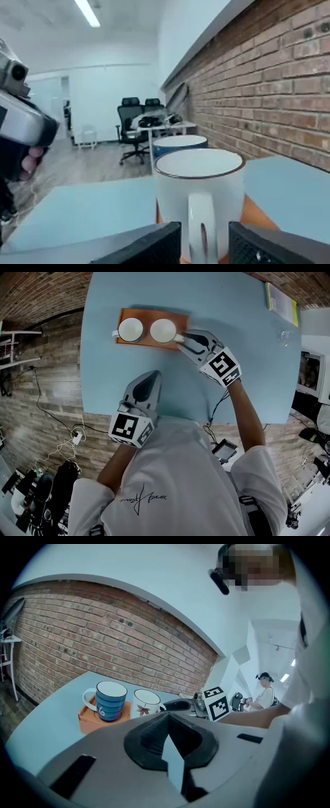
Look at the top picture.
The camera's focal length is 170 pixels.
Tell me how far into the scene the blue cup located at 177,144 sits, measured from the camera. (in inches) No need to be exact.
8 inches
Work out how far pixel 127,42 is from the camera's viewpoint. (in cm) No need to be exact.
412 centimetres
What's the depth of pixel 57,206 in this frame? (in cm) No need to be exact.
39 centimetres
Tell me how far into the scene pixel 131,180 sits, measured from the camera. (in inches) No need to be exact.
20 inches
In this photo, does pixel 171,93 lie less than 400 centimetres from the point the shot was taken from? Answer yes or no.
yes
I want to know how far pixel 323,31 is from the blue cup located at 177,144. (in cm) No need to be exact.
54 centimetres
